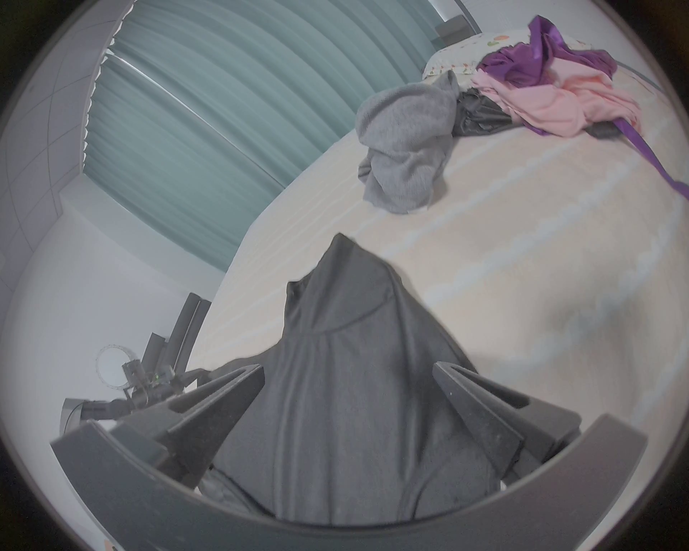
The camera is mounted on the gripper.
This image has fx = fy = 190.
please estimate depth for the point at column 233, row 152
=> 111.6 centimetres
please estimate depth for the point at column 467, row 235
=> 15.6 centimetres
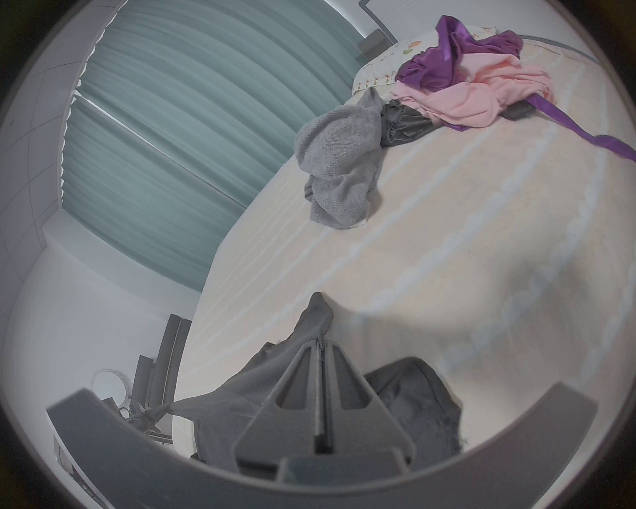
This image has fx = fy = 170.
please estimate depth for the point at column 189, row 194
=> 124.1 centimetres
please estimate depth for the point at column 320, row 137
=> 24.8 centimetres
